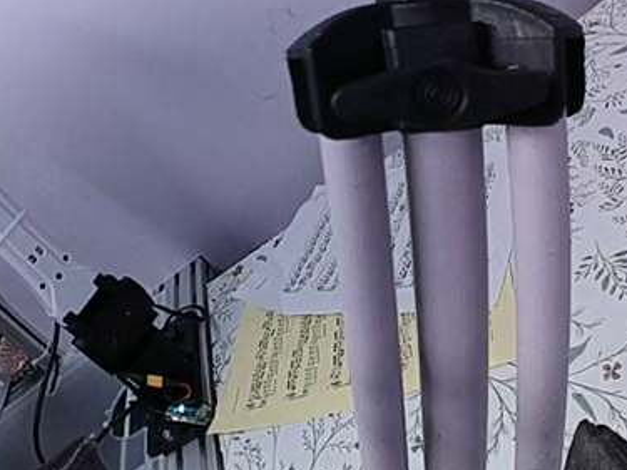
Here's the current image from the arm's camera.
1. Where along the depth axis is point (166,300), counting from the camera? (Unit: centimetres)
Approximately 76.0 cm
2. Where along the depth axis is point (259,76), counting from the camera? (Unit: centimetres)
Approximately 68.9 cm
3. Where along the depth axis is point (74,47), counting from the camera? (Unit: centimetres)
Approximately 62.7 cm
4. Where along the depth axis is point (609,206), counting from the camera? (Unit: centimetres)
Approximately 42.2 cm
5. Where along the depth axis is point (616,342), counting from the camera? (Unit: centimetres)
Approximately 34.0 cm
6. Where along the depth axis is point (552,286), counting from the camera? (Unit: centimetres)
Approximately 10.0 cm
